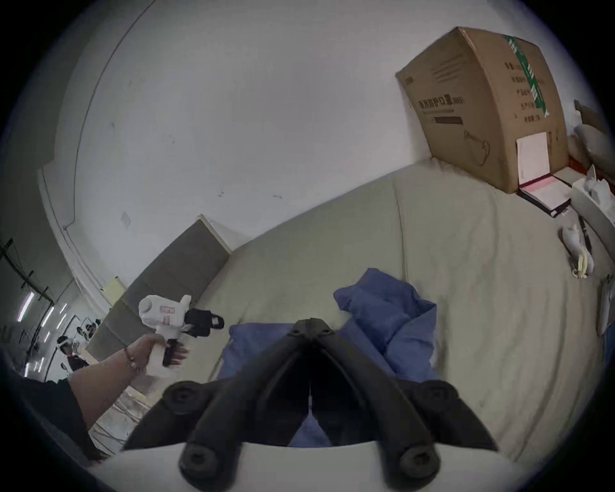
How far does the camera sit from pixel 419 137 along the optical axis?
0.743 meters

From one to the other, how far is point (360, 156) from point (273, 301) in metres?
0.826

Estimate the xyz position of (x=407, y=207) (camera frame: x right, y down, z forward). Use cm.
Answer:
(33.2, -12.9, 53.5)

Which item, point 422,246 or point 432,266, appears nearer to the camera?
point 432,266

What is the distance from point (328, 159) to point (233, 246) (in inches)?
37.01

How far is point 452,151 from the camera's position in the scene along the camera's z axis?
538 mm

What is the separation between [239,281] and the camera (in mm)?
793

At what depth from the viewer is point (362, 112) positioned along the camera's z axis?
73.3cm

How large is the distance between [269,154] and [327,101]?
0.436m

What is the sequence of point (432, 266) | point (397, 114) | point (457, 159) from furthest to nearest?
point (397, 114) > point (457, 159) > point (432, 266)

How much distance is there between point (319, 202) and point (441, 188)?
68.2 centimetres

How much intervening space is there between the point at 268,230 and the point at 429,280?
104.7 cm

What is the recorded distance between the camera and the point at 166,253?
2.801ft

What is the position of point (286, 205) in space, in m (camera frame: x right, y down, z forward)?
(-0.129, -0.251, 1.094)

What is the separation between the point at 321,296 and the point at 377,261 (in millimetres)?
164

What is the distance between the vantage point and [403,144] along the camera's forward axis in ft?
2.576

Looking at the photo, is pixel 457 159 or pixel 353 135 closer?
pixel 457 159

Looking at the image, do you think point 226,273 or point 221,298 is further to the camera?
point 226,273

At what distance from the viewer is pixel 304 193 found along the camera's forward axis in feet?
3.397

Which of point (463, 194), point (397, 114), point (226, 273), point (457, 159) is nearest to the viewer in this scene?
point (463, 194)

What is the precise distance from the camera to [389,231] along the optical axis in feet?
1.627

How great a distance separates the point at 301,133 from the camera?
0.841m

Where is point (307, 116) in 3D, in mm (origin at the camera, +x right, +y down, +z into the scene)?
(3, -668, 786)
